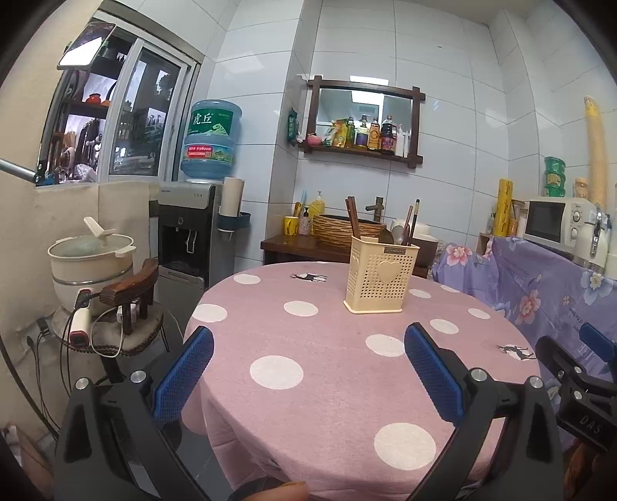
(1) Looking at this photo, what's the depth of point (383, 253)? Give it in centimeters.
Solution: Point (383, 253) sits about 45.8 centimeters away.
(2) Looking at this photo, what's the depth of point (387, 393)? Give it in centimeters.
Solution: Estimated at 26.0 centimeters.
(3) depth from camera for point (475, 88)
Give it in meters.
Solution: About 1.038 meters.
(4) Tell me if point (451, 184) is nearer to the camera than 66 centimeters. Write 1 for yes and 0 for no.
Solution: 0
